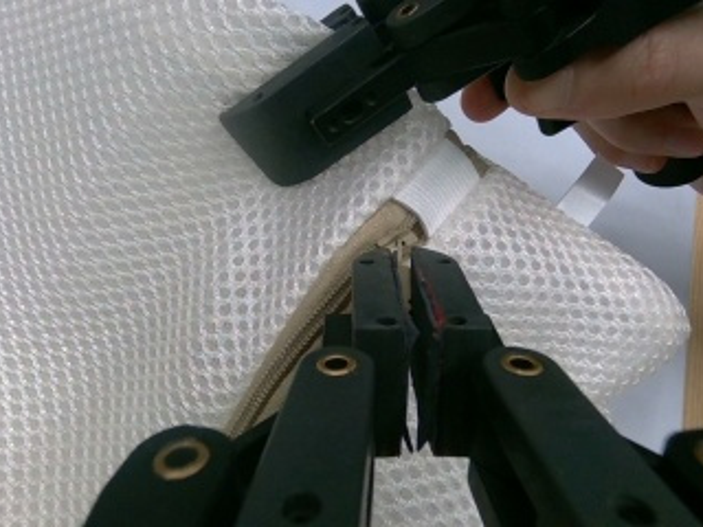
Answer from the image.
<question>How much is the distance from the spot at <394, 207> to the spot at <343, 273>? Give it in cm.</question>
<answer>2.4 cm</answer>
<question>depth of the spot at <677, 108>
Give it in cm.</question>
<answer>12.3 cm</answer>
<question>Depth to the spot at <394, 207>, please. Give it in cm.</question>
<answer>12.7 cm</answer>
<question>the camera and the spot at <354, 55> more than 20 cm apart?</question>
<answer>no</answer>
